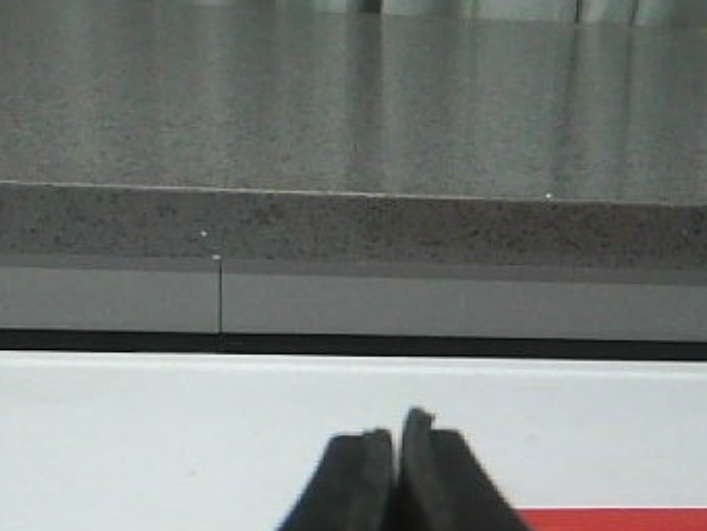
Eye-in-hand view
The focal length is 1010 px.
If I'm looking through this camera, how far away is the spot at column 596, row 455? 49.1 centimeters
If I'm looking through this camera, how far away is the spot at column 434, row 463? 10.9 centimeters
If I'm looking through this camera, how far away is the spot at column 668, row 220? 54.6 centimeters
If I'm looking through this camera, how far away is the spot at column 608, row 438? 50.5 centimeters
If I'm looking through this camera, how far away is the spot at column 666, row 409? 53.1 centimeters
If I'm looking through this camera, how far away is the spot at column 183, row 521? 43.6 centimeters
